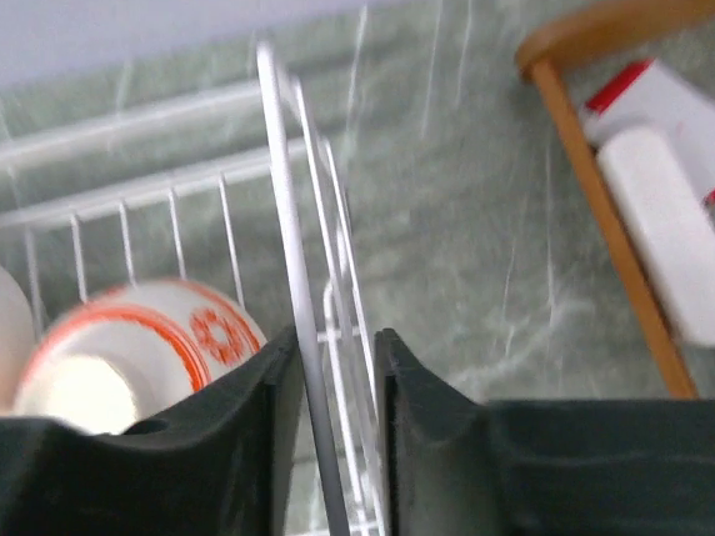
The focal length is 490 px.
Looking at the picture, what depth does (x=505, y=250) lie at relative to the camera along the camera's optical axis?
26.5 centimetres

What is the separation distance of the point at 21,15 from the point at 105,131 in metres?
0.07

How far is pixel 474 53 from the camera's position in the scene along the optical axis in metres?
0.28

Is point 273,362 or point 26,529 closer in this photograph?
point 26,529

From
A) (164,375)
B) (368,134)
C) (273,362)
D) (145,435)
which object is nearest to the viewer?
(145,435)

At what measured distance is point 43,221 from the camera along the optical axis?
0.30 metres

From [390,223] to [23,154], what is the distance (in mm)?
237

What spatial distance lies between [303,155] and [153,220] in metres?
0.10

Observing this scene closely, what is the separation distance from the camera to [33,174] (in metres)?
0.31

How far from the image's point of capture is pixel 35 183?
305 millimetres

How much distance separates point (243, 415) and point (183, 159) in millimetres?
248

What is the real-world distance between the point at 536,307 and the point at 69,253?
0.27 meters

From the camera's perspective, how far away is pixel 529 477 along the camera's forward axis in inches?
1.30

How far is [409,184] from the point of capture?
27.7 centimetres

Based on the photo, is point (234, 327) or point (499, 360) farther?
point (499, 360)

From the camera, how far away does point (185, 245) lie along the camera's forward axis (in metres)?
0.29

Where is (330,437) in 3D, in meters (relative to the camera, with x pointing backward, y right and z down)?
(-0.122, -0.007, 0.043)

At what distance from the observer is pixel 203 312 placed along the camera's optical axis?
0.20 meters

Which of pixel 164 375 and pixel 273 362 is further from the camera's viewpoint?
pixel 164 375

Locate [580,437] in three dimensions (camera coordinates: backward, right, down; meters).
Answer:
(-0.033, 0.015, 0.011)

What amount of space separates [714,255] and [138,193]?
0.988 feet

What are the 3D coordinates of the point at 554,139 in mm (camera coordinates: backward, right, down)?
(-271, 109, -71)

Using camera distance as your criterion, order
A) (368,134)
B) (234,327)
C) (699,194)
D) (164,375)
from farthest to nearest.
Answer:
(368,134), (699,194), (234,327), (164,375)
